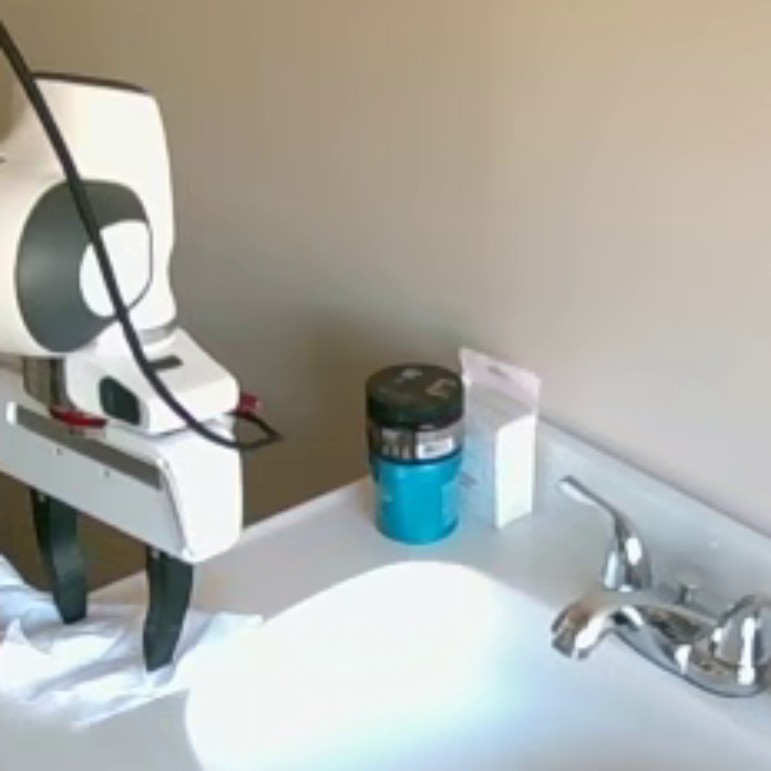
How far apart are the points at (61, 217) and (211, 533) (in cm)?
20.0
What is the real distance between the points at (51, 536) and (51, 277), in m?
0.267
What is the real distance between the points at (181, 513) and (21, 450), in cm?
15.4
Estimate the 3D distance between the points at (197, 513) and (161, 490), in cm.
2.8
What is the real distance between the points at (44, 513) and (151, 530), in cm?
11.9
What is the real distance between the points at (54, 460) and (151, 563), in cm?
9.0
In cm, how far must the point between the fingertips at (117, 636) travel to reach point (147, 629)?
5.3
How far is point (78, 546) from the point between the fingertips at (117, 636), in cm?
6.4
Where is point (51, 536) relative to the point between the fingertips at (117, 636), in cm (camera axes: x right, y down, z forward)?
-4.0, -6.5, -1.0
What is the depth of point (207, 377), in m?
0.742
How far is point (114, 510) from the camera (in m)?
0.779
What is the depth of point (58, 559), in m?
0.848
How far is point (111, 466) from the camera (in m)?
0.767
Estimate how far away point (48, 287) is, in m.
0.618
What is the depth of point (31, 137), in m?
0.644
